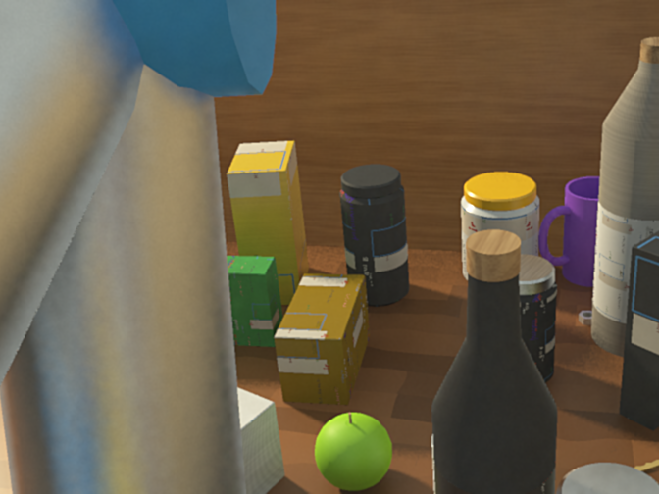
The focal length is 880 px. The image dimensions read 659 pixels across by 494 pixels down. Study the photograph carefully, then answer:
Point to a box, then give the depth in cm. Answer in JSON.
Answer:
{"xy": [323, 339], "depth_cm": 82.3}

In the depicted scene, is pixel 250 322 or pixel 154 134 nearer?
pixel 154 134

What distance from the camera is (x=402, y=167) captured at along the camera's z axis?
4.236 ft

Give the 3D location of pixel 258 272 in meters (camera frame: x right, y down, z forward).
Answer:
(-0.074, 0.027, 0.919)

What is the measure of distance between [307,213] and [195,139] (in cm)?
108.8

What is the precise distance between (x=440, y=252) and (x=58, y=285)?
2.884ft

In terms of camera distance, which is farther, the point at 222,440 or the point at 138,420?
the point at 222,440

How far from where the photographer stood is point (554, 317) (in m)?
0.825

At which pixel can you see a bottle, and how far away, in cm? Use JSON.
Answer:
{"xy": [641, 178], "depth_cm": 79.2}

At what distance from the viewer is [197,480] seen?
0.958 feet

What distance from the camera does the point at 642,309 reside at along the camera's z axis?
0.740m

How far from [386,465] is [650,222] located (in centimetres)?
33.3

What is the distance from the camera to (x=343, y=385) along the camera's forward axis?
0.843 metres

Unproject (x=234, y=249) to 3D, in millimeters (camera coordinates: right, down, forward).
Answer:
(-127, 3, 1178)

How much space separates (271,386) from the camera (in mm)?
893

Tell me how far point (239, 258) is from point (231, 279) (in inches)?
1.35

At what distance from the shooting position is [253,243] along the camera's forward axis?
3.280 ft

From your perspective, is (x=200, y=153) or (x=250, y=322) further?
(x=250, y=322)

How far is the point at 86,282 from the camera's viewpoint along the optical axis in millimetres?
269
